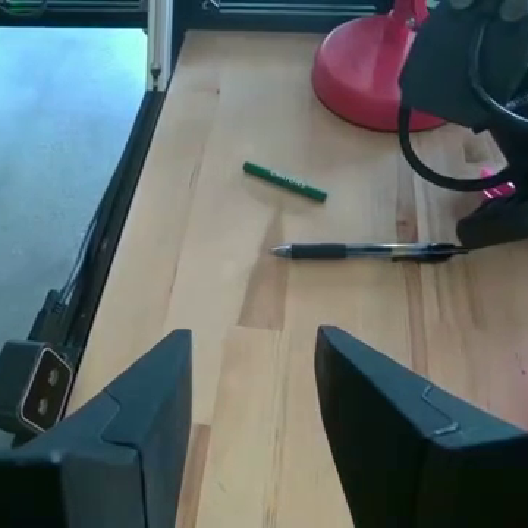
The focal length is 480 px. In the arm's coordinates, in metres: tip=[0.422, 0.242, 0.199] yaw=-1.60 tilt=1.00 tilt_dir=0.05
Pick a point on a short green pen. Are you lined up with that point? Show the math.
Short green pen: pixel (286, 179)
Going straight down, the gripper lands at: (268, 507)
Offset right in the picture ≈ 0.033 m
Offset up in the picture ≈ 0.237 m
Picture right, in the arm's axes = (cos(yaw), sin(yaw)) = (cos(-1.60), sin(-1.60)) = (-0.029, -1.000)
Picture up, in the arm's axes = (-sin(yaw), cos(yaw)) = (1.000, -0.029)
Move = offset right × picture right + offset up × picture up = 0.033 × (-0.029, -1.000) + 0.237 × (1.000, -0.029) = (0.236, -0.040) m
Goal = tip + move = (0.422, 0.242) + (0.236, -0.040) = (0.658, 0.202) m
Length of the move = √(0.236² + (-0.040)²) = 0.239 m
Lined up (within 0.02 m)? 0.239 ≥ 0.02, so no
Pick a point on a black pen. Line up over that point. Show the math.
Black pen: pixel (368, 251)
Going straight down, the gripper lands at: (268, 507)
Offset right in the picture ≈ 0.085 m
Offset up in the picture ≈ 0.166 m
Picture right, in the arm's axes = (cos(yaw), sin(yaw)) = (cos(-1.60), sin(-1.60)) = (-0.029, -1.000)
Picture up, in the arm's axes = (-sin(yaw), cos(yaw)) = (1.000, -0.029)
Move = offset right × picture right + offset up × picture up = 0.085 × (-0.029, -1.000) + 0.166 × (1.000, -0.029) = (0.164, -0.090) m
Goal = tip + move = (0.422, 0.242) + (0.164, -0.090) = (0.586, 0.152) m
Length of the move = √(0.164² + (-0.090)²) = 0.187 m
Lined up already (within 0.02 m)? 0.187 ≥ 0.02, so no
